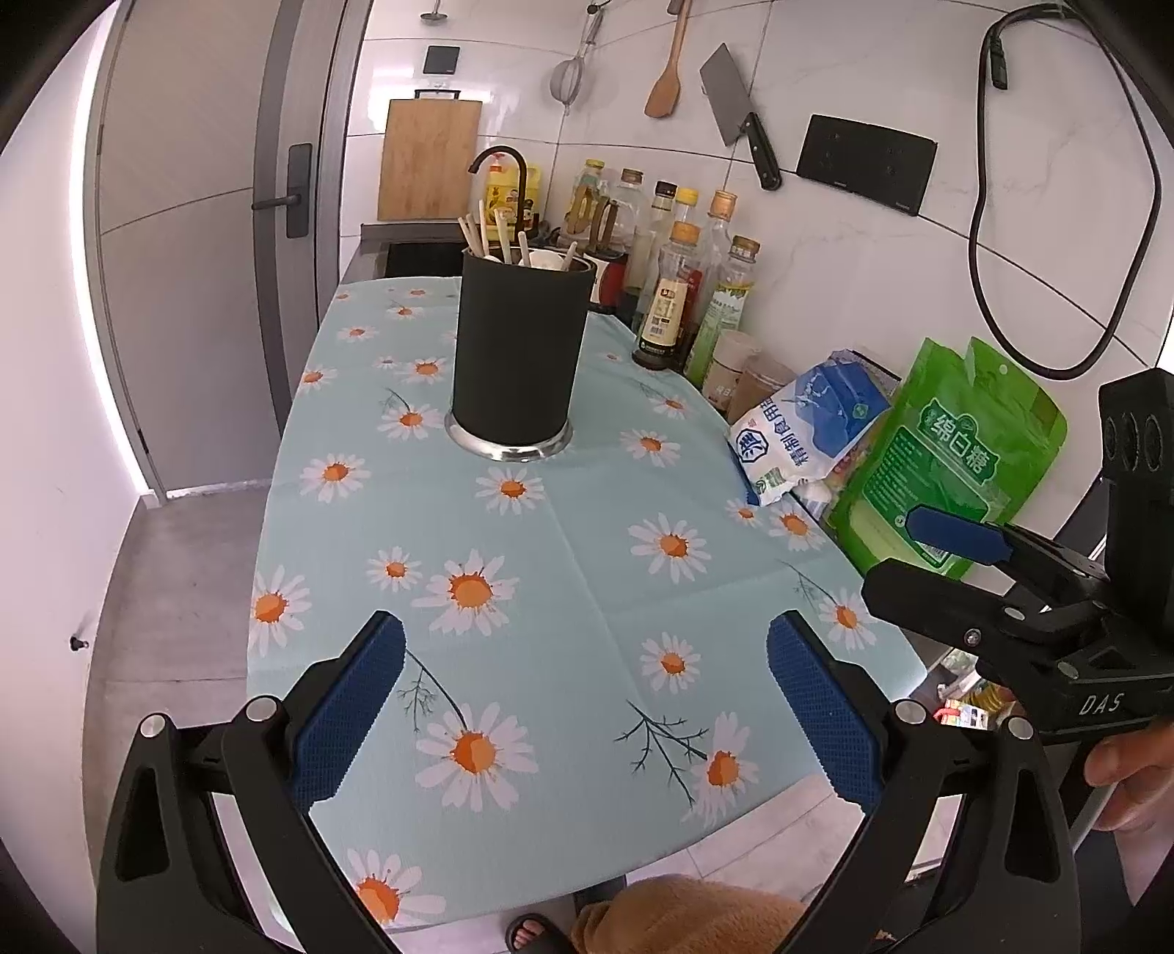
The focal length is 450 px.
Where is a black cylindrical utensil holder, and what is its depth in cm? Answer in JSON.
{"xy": [519, 351], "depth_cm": 33.1}
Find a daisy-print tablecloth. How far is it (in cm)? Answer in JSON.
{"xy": [573, 558], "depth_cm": 31.7}
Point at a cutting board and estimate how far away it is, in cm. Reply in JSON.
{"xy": [430, 158], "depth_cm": 92.0}
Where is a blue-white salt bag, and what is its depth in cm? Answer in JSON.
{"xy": [808, 434], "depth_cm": 40.8}
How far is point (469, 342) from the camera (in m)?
0.337
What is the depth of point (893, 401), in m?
0.340
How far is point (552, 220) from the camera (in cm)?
111.5
